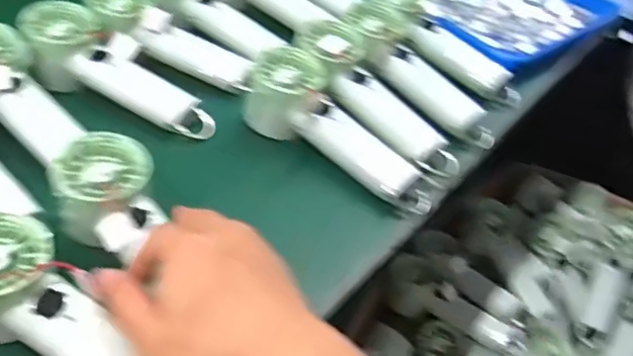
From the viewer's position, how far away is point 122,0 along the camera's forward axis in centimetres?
61.8

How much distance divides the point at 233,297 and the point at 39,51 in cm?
37.0

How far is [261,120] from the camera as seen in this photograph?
1.820 feet

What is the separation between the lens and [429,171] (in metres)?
0.551

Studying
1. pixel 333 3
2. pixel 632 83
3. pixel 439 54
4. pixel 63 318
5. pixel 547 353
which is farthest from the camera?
pixel 632 83

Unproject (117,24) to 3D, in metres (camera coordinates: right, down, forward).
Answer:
(-0.193, -0.149, 0.591)

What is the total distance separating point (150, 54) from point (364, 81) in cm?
21.0

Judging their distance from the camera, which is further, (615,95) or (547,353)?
(615,95)

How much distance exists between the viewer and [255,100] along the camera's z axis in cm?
55.3

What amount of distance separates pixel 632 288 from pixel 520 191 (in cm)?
26.3

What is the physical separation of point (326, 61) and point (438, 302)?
420 mm

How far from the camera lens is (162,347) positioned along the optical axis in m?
0.308

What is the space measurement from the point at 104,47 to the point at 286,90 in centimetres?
18.8

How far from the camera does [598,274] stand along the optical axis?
3.058 feet

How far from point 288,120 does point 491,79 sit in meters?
0.232

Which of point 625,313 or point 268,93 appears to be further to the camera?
point 625,313

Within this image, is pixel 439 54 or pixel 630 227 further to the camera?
pixel 630 227

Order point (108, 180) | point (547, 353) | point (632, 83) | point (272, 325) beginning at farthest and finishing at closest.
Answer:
point (632, 83) > point (547, 353) > point (108, 180) > point (272, 325)

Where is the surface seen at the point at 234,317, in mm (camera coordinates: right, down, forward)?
(-43, 73, 319)

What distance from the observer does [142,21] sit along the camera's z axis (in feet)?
1.953

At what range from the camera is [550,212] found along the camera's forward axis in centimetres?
94.8

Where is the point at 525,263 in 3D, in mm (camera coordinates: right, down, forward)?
(309, 126, 907)

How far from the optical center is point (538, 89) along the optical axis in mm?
687
